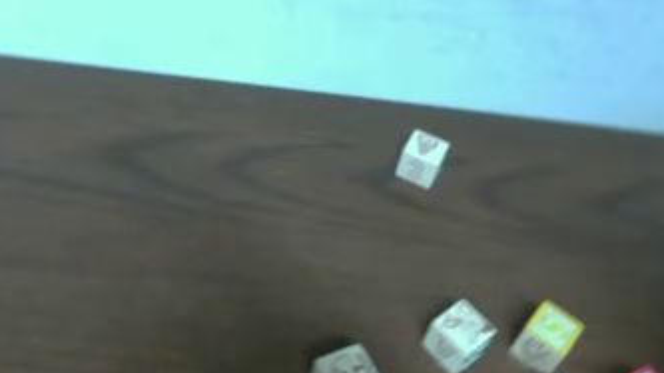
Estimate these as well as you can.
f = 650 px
Q: dist the surface at (326, 272) to the surface at (373, 82)?
A: 20.1 cm
Q: Need depth of the surface at (84, 142) from the camera.
A: 49.5 cm
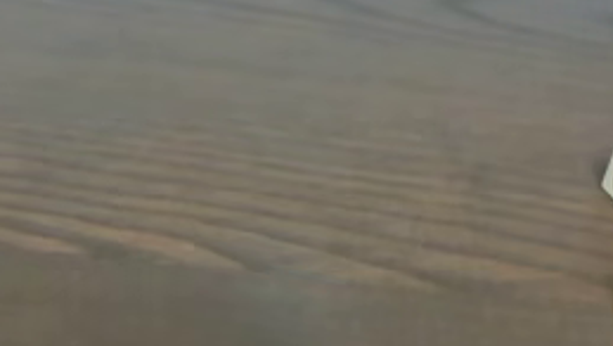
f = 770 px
Q: dist the surface at (533, 276) to the surface at (268, 34)?
A: 21.4 cm
Q: Need depth of the surface at (441, 48) from the camera.
A: 43.8 cm
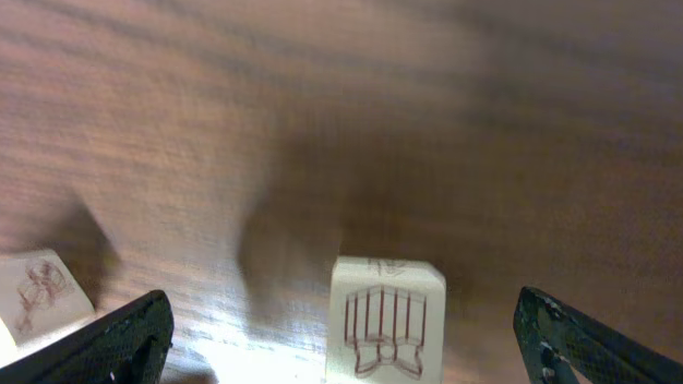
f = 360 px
Q: dist the surface at (296, 129) to the surface at (502, 326)?
A: 9.8 cm
Q: Need depth of the surface at (543, 240) from the camera.
A: 12.0 cm
